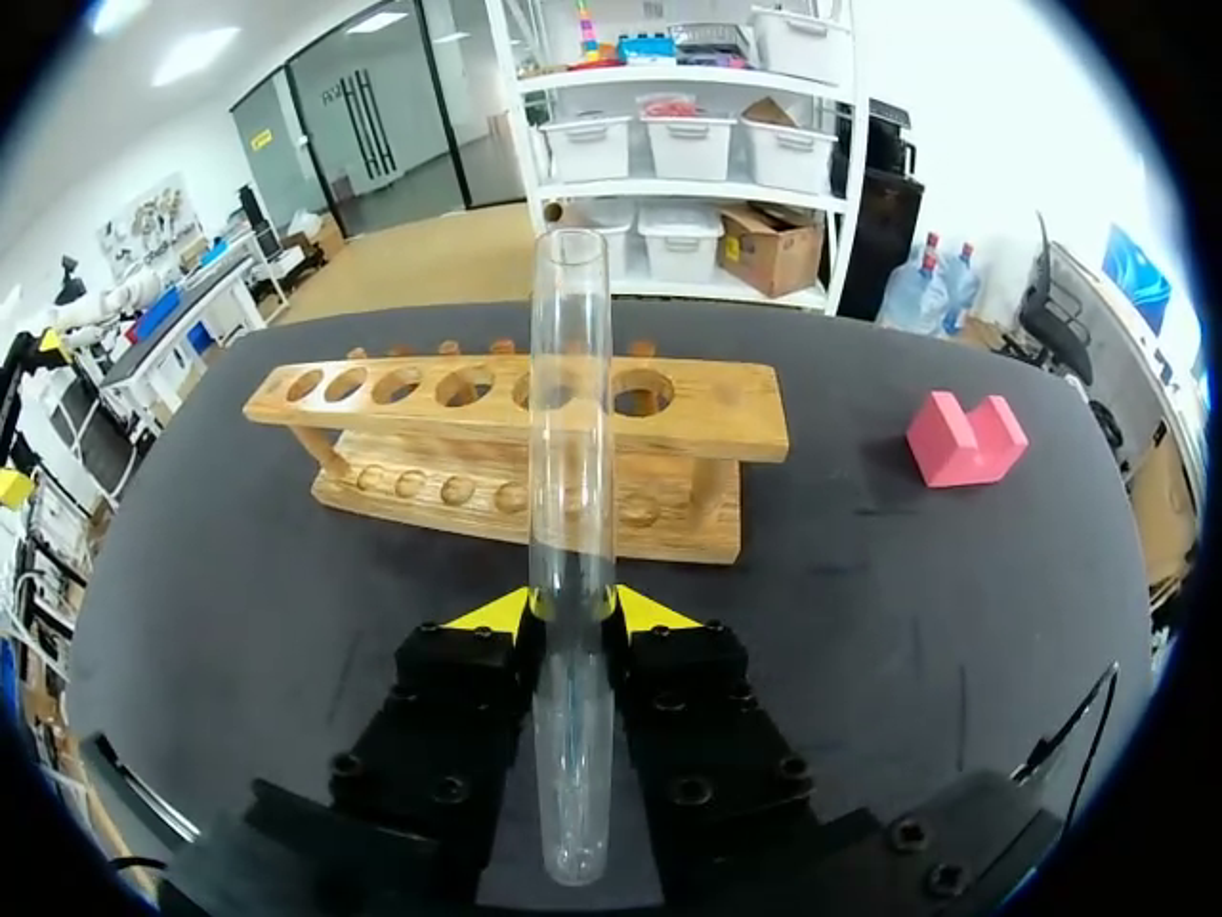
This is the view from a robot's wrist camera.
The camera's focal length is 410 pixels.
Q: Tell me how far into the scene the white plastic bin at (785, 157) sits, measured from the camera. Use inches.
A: Looks like 35.8 in.
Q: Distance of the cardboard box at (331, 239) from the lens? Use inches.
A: It's roughly 111.0 in from the lens.
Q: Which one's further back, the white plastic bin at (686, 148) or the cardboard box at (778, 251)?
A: The cardboard box is the more distant one.
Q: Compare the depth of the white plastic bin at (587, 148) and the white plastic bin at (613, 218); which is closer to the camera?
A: The white plastic bin at (587, 148) is nearer.
